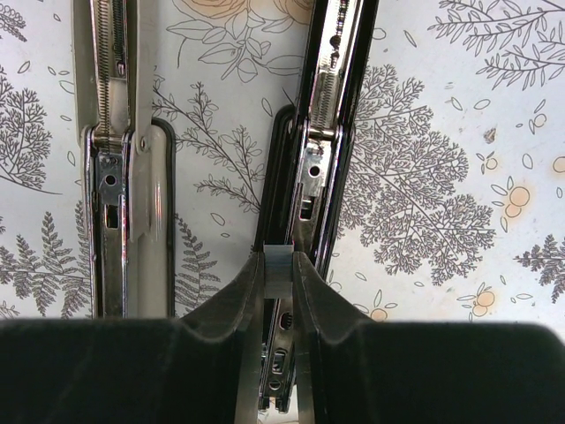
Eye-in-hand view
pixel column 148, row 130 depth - 0.143 m
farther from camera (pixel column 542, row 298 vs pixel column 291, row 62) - pixel column 542, row 298
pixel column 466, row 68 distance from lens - 0.155 m
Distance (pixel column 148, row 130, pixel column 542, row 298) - 0.224 m
